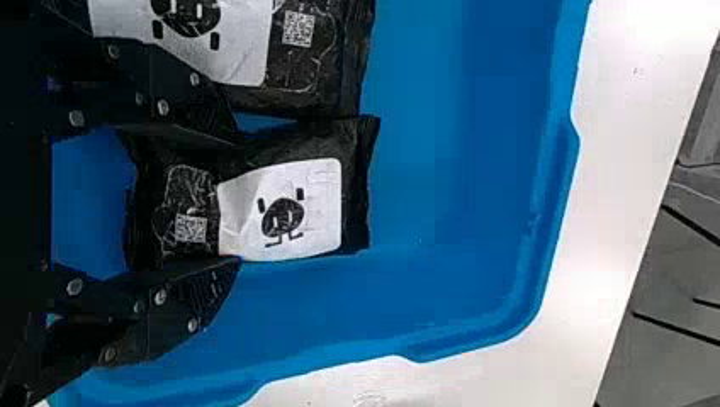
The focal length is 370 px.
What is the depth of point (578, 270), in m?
0.320
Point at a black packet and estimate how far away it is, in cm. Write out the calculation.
Position in the image: (194, 173)
Edges: (130, 199), (368, 187)
Span in pixels = √((368 − 130)² + (199 − 187)²) = 238 px
Actual span ≈ 10.9 cm
Distance from the camera = focal length × actual span / span in pixels = 370 × 10.9 / 238 = 16.9 cm
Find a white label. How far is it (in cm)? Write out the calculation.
Position in the image: (281, 200)
Edges: (222, 212), (340, 208)
Span in pixels = √((340 − 222)² + (212 − 208)²) = 118 px
Actual span ≈ 5.6 cm
Distance from the camera = focal length × actual span / span in pixels = 370 × 5.6 / 118 = 17.6 cm
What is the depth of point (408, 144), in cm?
22.5
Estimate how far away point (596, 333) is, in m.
0.363
